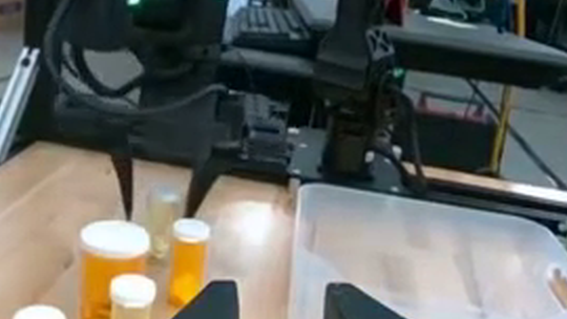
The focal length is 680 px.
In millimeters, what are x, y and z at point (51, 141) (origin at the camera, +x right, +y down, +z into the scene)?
(-275, -21, 784)

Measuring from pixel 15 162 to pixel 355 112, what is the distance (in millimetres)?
371

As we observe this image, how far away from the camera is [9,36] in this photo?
4.808 meters

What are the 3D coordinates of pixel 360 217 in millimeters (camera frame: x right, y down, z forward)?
(60, 47, 555)

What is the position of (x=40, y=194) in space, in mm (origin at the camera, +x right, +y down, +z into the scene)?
(-235, 34, 639)

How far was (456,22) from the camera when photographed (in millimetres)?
1453

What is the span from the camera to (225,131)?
531 mm

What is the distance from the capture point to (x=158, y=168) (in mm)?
751

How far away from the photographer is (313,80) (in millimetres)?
742

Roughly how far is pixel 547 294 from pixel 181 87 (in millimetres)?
304

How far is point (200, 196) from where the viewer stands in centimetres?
55.3

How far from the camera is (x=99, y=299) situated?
431 millimetres

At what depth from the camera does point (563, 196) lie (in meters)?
0.865

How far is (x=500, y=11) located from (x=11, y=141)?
109.2 centimetres

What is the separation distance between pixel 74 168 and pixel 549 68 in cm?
81.0

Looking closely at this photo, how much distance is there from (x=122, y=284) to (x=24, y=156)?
401 millimetres

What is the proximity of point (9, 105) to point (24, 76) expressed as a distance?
1.52 inches

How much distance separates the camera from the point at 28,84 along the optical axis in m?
0.735
